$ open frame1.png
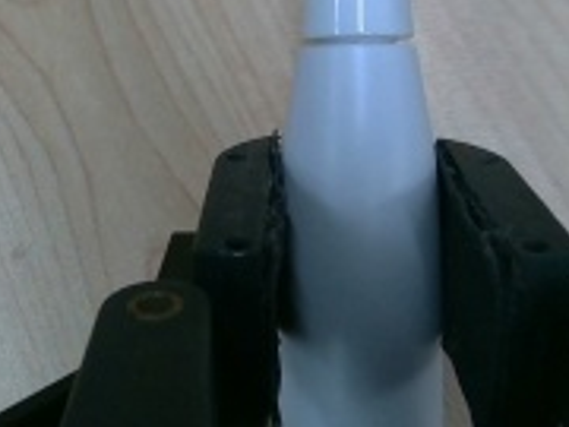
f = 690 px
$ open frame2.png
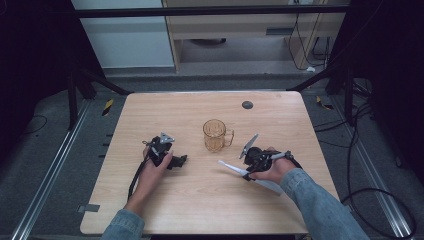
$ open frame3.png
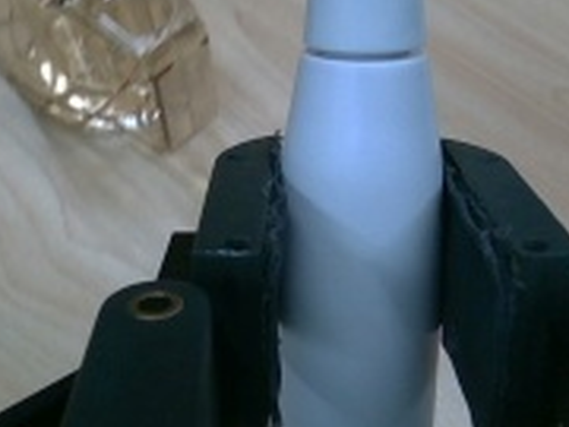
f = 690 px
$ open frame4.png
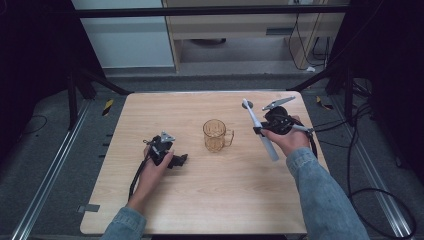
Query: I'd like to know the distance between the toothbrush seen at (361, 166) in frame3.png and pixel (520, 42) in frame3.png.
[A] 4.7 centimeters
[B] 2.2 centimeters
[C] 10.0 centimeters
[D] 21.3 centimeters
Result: [D] 21.3 centimeters
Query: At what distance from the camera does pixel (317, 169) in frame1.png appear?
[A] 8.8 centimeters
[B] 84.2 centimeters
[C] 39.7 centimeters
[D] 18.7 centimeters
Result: [A] 8.8 centimeters
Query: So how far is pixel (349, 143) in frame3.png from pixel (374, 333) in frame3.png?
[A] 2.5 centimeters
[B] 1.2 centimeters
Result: [A] 2.5 centimeters
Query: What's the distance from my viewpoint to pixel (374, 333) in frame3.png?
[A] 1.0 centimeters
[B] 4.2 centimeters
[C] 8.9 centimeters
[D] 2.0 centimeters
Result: [C] 8.9 centimeters
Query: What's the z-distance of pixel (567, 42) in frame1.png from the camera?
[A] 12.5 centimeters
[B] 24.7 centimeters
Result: [A] 12.5 centimeters
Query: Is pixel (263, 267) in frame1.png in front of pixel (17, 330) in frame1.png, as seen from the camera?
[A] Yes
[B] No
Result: [A] Yes
